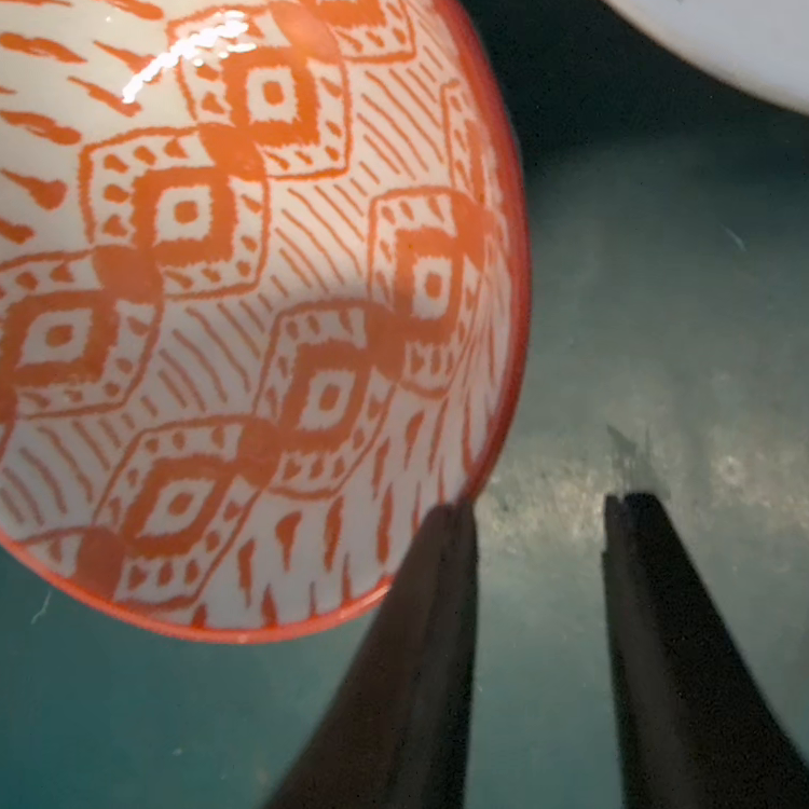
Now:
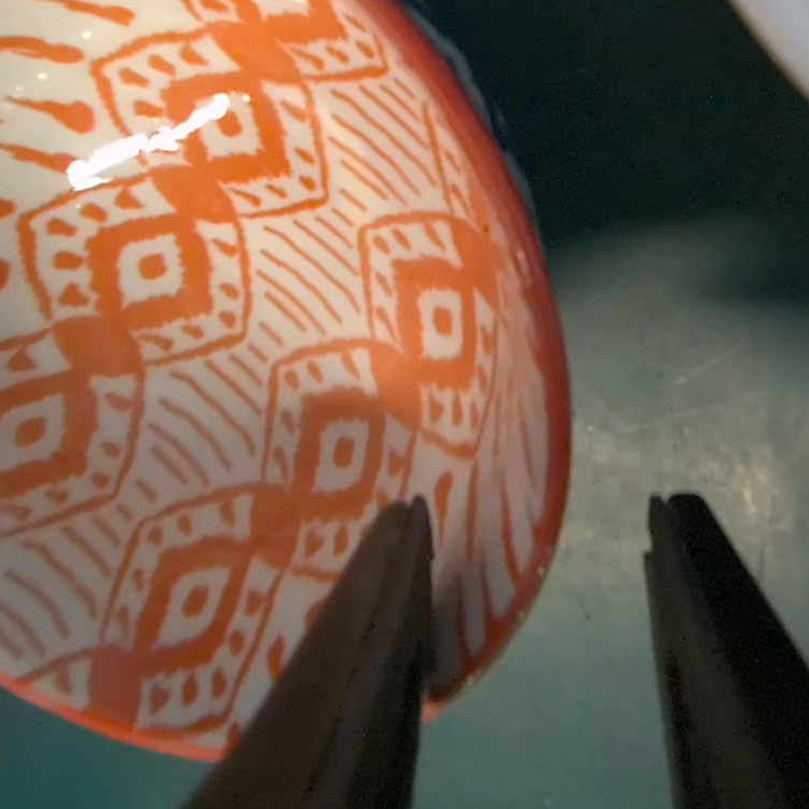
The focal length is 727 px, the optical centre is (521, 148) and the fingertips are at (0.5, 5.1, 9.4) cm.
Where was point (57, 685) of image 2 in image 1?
[49, 553]
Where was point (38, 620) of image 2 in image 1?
[41, 494]
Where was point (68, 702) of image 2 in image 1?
[57, 569]
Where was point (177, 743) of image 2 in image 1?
[147, 616]
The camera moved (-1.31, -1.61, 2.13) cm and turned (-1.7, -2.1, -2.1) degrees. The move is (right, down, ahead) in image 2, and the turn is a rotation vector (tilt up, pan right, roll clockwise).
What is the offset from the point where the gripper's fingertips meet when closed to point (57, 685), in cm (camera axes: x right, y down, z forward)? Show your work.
In image 1: (49, 553)
Lens distortion: small
Corrected for the turn = (49, 553) rotated by (1.7, 2.1, 2.1) degrees = (79, 500)
Parallax in y = 500 - 685 = -185 px
Pixels from centre = 500 - 148 = 352 px
Depth = (focal length * move down - pixels from centre * move ahead) / parallax = (727 * (-1.61) - 352 * 2.13) / (-185) = (-1170.47 - 749.76) / (-185) = -1920.23 / (-185) = 10.4 cm
Right of the camera: about -6.7 cm
Down from the camera: about 7.2 cm
Offset = (right, down, depth) - fingertips = (-6.7, 7.2, 10.4) - (0.5, 5.1, 9.4) = (-7.2, 2.1, 1.0) cm
Between the fingers? no
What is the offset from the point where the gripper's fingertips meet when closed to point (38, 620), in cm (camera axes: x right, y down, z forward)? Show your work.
In image 1: (41, 494)
Lens distortion: small
Corrected for the turn = (41, 494) rotated by (1.7, 2.1, 2.1) degrees = (73, 444)
Parallax in y = 444 - 620 = -176 px
Pixels from centre = 444 - 148 = 296 px
Depth = (focal length * move down - pixels from centre * move ahead) / parallax = (727 * (-1.61) - 296 * 2.13) / (-176) = (-1170.47 - 630.48) / (-176) = -1800.95 / (-176) = 10.2 cm
Right of the camera: about -6.8 cm
Down from the camera: about 6.2 cm
Offset = (right, down, depth) - fingertips = (-6.8, 6.2, 10.2) - (0.5, 5.1, 9.4) = (-7.3, 1.1, 0.8) cm
Between the fingers? no
